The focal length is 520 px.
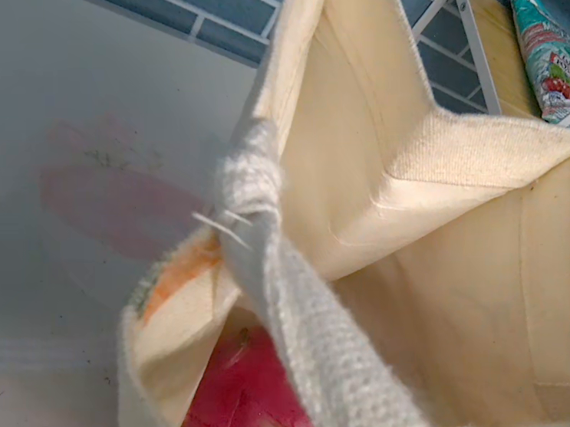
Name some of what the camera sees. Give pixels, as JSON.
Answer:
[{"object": "pink dragon fruit", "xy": [243, 414]}]

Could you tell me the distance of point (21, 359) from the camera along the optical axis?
0.35 metres

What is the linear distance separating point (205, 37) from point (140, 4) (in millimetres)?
65

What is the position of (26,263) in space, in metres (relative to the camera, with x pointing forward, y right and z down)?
(0.380, -0.169, 0.036)

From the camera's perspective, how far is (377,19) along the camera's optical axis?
153 millimetres

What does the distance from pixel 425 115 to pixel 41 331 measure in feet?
0.99

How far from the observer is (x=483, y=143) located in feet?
0.54

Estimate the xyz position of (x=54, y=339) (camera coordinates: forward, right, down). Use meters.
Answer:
(0.362, -0.149, 0.081)

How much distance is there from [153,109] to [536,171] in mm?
379

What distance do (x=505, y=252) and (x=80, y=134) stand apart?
0.35 meters

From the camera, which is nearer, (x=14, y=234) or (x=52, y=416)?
(x=52, y=416)

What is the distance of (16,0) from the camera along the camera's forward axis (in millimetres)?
486

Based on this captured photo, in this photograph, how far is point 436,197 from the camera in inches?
7.36

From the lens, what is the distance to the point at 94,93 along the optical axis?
0.48 metres

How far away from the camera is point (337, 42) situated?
0.536 ft

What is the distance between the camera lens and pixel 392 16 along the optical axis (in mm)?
151
